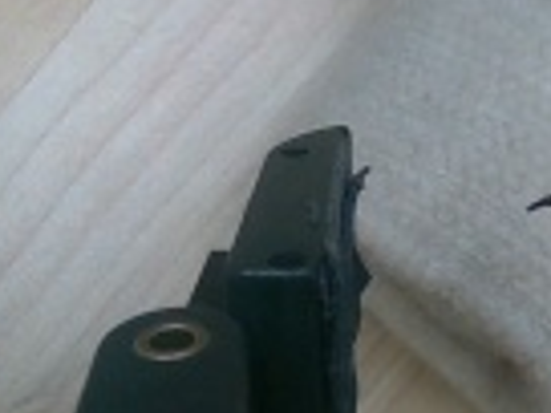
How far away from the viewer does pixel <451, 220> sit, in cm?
15.3 centimetres.

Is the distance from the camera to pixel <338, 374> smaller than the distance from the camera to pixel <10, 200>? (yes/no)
Yes.

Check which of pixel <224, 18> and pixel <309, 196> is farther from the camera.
My answer is pixel <224, 18>.

